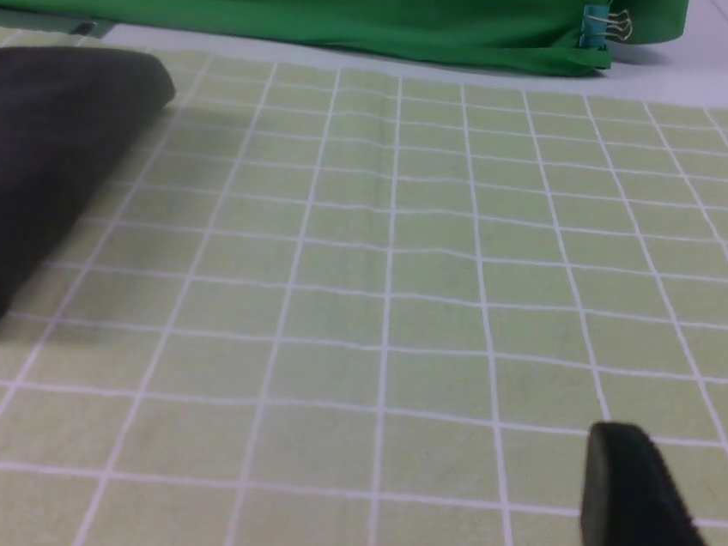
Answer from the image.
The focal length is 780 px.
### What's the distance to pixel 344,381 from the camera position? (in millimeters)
337 millimeters.

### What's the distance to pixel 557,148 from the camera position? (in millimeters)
531 millimeters.

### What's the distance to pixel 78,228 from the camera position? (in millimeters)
413 millimeters.

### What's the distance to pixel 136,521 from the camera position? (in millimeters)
277 millimeters.

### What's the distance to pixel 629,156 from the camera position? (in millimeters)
530 millimeters.

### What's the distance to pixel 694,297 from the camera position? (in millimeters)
405 millimeters.

